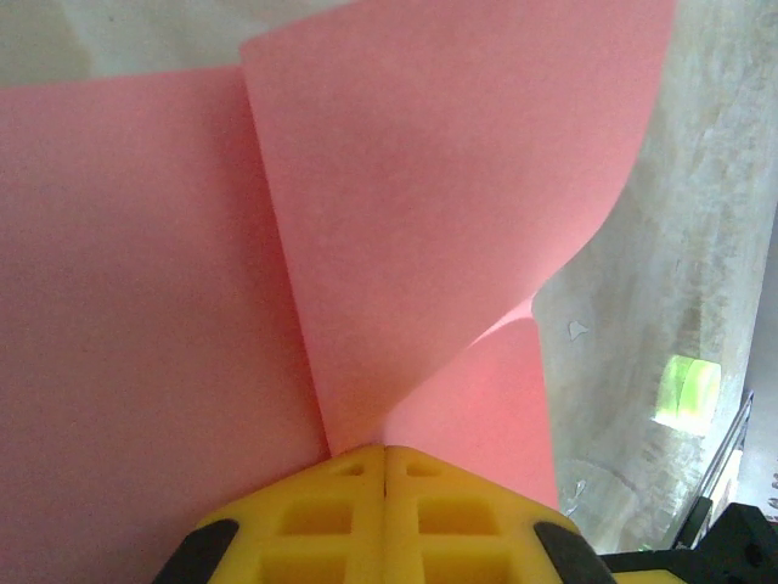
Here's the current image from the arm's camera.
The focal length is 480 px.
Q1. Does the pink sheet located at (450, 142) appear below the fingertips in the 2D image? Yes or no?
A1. no

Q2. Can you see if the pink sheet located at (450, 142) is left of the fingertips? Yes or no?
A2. no

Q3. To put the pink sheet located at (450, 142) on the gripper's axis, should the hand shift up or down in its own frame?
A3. up

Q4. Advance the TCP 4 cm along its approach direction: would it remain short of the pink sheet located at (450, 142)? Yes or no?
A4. no

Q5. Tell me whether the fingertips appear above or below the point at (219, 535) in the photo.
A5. above

